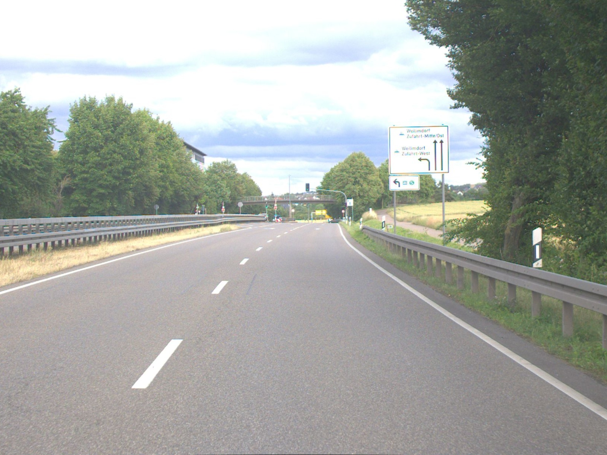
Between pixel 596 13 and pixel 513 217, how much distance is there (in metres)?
14.6

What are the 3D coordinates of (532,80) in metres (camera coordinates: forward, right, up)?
(33.73, 5.92, 3.79)

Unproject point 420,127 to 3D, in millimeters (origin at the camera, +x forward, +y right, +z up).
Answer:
(54065, 4875, 4121)

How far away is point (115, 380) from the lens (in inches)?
448

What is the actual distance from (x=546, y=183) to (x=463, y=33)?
4374 millimetres

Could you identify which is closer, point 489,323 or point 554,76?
point 489,323

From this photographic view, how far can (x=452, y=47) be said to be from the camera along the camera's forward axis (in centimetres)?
3518

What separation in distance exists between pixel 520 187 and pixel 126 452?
26921 millimetres

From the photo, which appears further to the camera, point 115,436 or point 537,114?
point 537,114

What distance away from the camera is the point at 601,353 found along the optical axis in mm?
14405

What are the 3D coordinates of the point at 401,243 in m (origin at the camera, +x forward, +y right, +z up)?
(45.96, 3.47, -0.55)

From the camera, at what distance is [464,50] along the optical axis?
1262 inches

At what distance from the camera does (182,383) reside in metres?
11.2

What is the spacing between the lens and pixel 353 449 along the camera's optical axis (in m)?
8.25

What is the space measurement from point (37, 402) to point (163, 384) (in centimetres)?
141

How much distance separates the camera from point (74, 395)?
414 inches

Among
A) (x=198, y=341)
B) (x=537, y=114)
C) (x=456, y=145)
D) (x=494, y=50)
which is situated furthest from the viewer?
(x=456, y=145)

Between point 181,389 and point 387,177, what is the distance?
43824 millimetres

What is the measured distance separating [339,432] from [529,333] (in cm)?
762

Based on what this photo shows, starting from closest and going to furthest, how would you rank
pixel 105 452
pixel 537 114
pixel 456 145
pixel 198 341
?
pixel 105 452 < pixel 198 341 < pixel 537 114 < pixel 456 145

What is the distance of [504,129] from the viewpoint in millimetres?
38353

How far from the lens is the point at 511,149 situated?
3644cm

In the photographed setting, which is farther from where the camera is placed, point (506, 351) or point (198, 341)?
point (198, 341)
